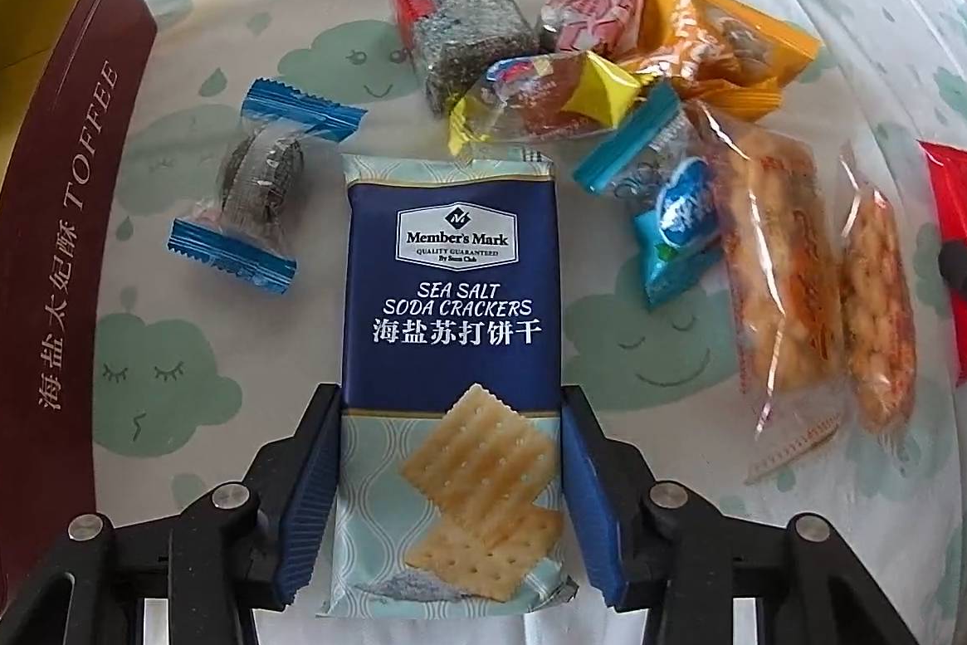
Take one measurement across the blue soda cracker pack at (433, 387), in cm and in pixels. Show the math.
Real span: about 4.9 cm
Endpoints: (343, 385), (560, 391)
Span in pixels = sqrt((560 - 343)^2 + (391 - 385)^2) = 217 px
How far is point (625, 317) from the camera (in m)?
0.14
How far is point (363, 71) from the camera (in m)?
0.17
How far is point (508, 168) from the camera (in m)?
0.13
